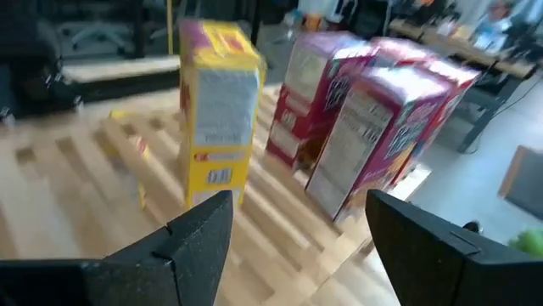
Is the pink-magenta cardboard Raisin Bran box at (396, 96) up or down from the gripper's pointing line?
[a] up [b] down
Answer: a
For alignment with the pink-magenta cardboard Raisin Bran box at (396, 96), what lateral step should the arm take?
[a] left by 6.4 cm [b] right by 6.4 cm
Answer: b
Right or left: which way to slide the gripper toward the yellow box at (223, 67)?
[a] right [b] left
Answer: b
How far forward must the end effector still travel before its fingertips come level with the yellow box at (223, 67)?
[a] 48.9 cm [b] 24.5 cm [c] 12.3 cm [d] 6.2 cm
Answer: d
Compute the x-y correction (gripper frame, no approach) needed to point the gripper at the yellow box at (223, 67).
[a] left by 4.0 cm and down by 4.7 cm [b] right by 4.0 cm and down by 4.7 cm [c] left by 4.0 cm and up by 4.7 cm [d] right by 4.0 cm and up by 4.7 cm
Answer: c
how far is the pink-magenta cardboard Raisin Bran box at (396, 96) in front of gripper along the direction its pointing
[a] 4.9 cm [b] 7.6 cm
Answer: b
